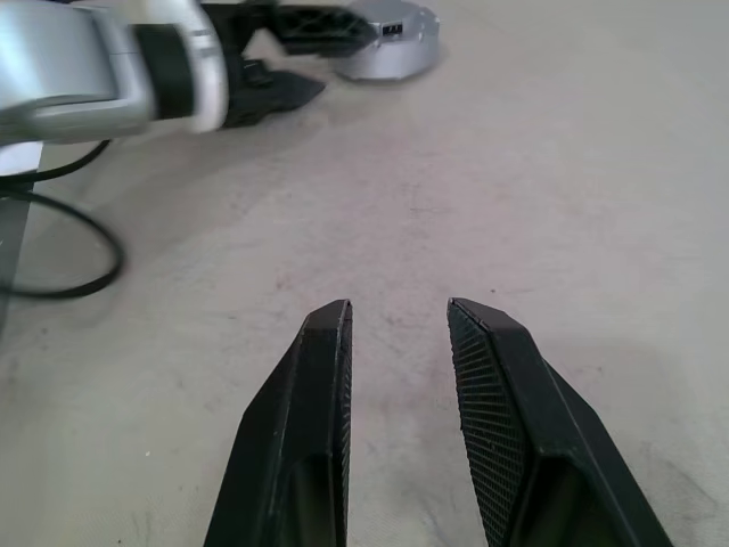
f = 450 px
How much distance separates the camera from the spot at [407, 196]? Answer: approx. 24.4 centimeters
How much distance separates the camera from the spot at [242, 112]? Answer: approx. 25.0 centimeters
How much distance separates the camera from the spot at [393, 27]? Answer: approx. 28.6 centimeters
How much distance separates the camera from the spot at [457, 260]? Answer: approx. 21.5 centimeters
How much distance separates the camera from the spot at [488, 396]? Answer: approx. 7.4 centimeters
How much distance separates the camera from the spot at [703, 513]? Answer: approx. 14.1 centimeters
